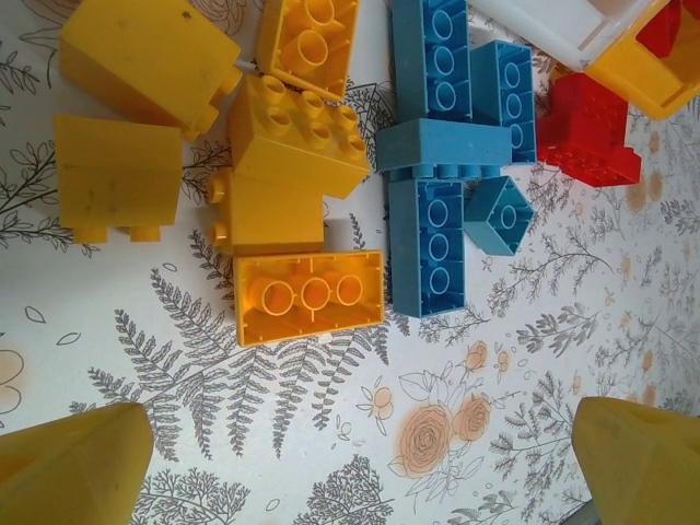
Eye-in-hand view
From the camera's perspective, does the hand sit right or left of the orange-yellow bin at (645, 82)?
left
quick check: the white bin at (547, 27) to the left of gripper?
no
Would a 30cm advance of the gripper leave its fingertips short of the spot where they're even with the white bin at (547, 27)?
no
